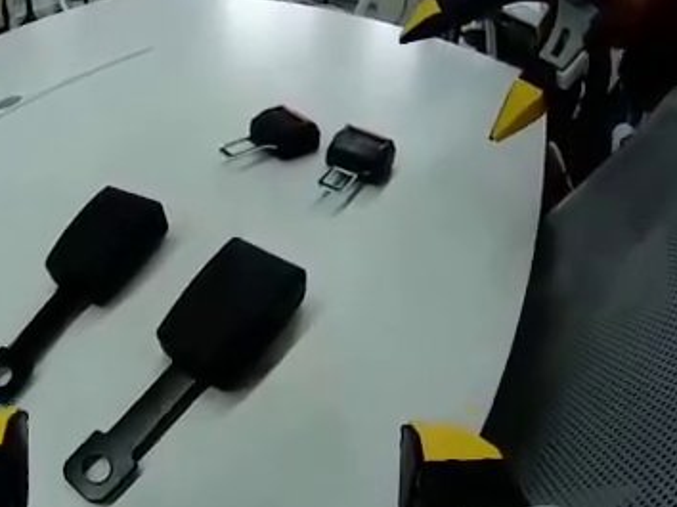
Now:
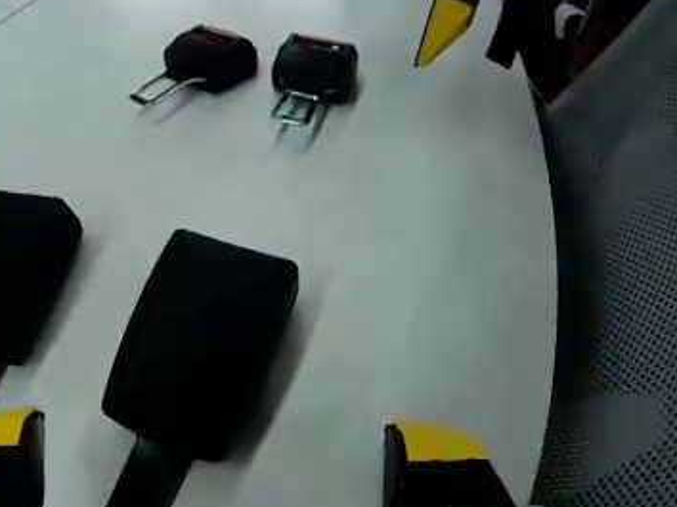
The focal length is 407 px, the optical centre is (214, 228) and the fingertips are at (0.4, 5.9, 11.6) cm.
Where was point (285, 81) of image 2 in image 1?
[335, 159]
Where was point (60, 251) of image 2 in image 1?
[149, 239]
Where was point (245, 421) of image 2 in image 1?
[249, 369]
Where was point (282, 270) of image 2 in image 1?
[295, 273]
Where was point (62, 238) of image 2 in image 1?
[152, 230]
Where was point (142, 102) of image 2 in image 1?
[227, 154]
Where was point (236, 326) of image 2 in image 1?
[257, 298]
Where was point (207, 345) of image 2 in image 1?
[235, 306]
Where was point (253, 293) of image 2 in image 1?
[272, 283]
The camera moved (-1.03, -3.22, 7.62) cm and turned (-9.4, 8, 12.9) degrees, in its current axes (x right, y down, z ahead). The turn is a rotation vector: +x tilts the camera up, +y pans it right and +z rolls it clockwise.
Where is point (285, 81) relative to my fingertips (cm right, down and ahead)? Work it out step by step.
In image 1: (335, 159)
Lens distortion: small
Corrected for the turn = (335, 159) rotated by (9.4, -8, -12.9) degrees = (254, 71)
Shift in x = 254 - 285 = -31 px
Pixels from centre = 254 - 214 = 40 px
Depth = (focal length * move right - pixels from centre * move ahead) / shift = (407 * (-1.03) - 40 * 7.62) / (-31) = (-419.21 - 304.8) / (-31) = -724.01 / (-31) = 23.4 cm
Right of the camera ≈ 4.3 cm
Down from the camera ≈ -9.0 cm
Offset = (right, down, depth) - fingertips = (4.3, -9.0, 23.4) - (0.4, 5.9, 11.6) = (3.9, -14.9, 11.8) cm
If I closed now, would that point be between the fingertips? no
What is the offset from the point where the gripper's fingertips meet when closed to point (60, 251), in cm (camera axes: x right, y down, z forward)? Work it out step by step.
In image 1: (149, 239)
Lens distortion: small
Corrected for the turn = (149, 239) rotated by (9.4, -8, -12.9) degrees = (85, 193)
Shift in y = 193 - 251 = -58 px
Pixels from centre = 193 - 228 = -35 px
Depth = (focal length * move down - pixels from centre * move ahead) / shift = (407 * (-3.22) - (-35) * 7.62) / (-58) = (-1310.54 - (-266.7)) / (-58) = -1043.84 / (-58) = 18.0 cm
Right of the camera ≈ -7.1 cm
Down from the camera ≈ 1.1 cm
Offset = (right, down, depth) - fingertips = (-7.1, 1.1, 18.0) - (0.4, 5.9, 11.6) = (-7.5, -4.8, 6.4) cm
If I closed now, would that point be between the fingertips? no
